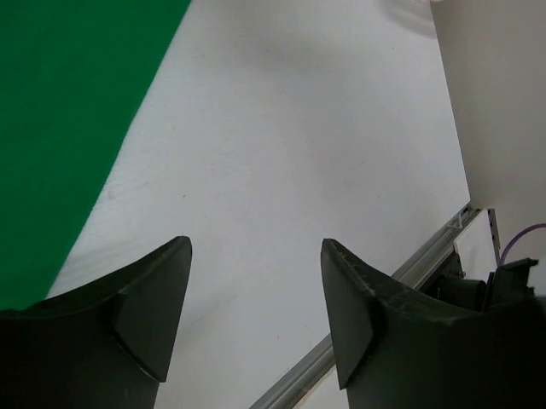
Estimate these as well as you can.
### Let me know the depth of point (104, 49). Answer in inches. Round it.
Close to 9 in.

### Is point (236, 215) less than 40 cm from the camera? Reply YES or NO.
YES.

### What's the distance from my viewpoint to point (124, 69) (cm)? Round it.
Roughly 23 cm.

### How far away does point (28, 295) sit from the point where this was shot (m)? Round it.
The camera is 0.18 m from point (28, 295).

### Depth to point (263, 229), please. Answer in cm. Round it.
The depth is 30 cm.

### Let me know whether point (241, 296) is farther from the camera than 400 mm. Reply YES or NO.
NO.

